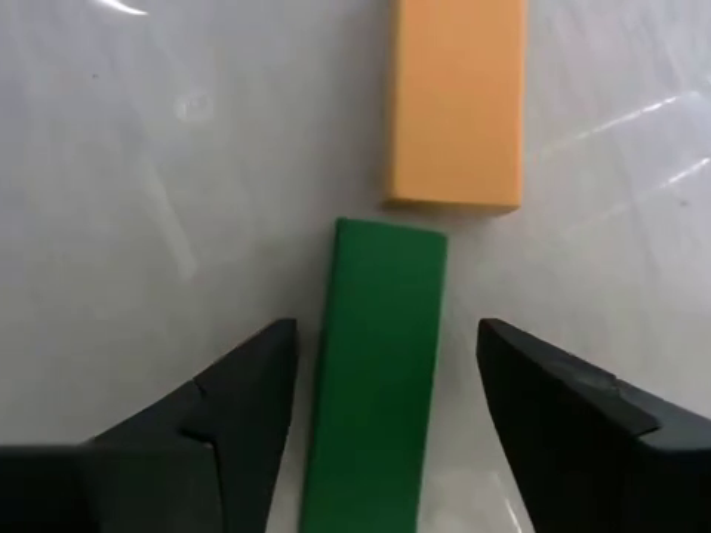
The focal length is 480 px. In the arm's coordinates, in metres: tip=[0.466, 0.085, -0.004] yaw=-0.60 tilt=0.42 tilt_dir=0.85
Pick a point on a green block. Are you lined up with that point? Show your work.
Green block: at (378, 356)
Spot straight below the gripper: (398, 344)
Gap right in the picture ≈ -0.007 m
Gap up in the picture ≈ 0.000 m
Picture right, in the arm's axes = (cos(yaw), sin(yaw)) = (cos(-0.60), sin(-0.60)) = (0.825, -0.565)
Picture up, in the arm's axes = (-sin(yaw), cos(yaw)) = (0.565, 0.825)
Move = gap right × picture right + gap up × picture up = -0.007 × (0.825, -0.565) + 0.000 × (0.565, 0.825) = (-0.006, 0.004) m
Goal = tip + move = (0.466, 0.085) + (-0.006, 0.004) = (0.460, 0.089) m
Distance to move = √((-0.006)² + 0.004²) = 0.007 m
Lined up (within 0.02 m)? 0.007 < 0.02, so yes
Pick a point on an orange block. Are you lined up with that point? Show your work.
Orange block: at (458, 101)
Spot straight below the gripper: (398, 344)
Gap right in the picture ≈ 0.009 m
Gap up in the picture ≈ 0.050 m
Picture right, in the arm's axes = (cos(yaw), sin(yaw)) = (cos(-0.60), sin(-0.60)) = (0.825, -0.565)
Picture up, in the arm's axes = (-sin(yaw), cos(yaw)) = (0.565, 0.825)
Move = gap right × picture right + gap up × picture up = 0.009 × (0.825, -0.565) + 0.050 × (0.565, 0.825) = (0.036, 0.036) m
Goal = tip + move = (0.466, 0.085) + (0.036, 0.036) = (0.502, 0.121) m
Distance to move = √(0.036² + 0.036²) = 0.051 m
Lined up (within 0.02 m)? 0.051 ≥ 0.02, so no
